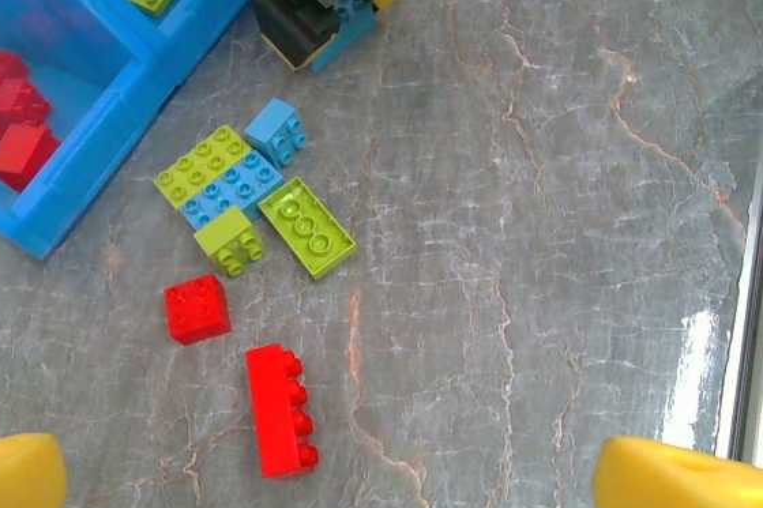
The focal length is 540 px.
If you convert top-origin pixel y to y-up coordinates using y' = height - y, which has the smaller y', the long red lego near (x=279, y=410) or the small red lego near (x=196, y=308)?
a) the long red lego
b) the small red lego
=> a)
Would cropping away the left half of this picture keep the small red lego near (x=196, y=308) in view?
a) no
b) yes
=> a)
